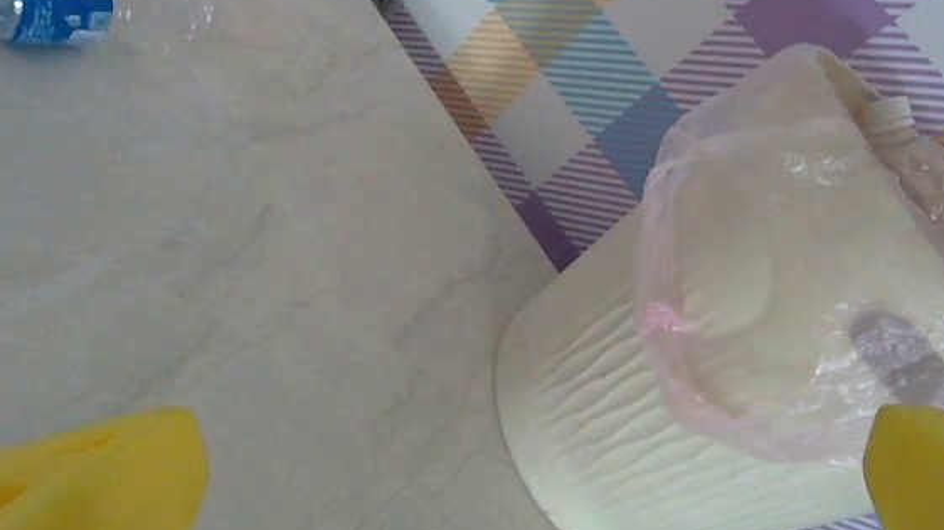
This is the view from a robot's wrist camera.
| the thin pinkish liner seen at (673, 325) lateral displacement from the jaws | right 7.5 centimeters |
| fingers to the thin pinkish liner seen at (673, 325) forward along the gripper's pointing direction | 20.9 centimeters |
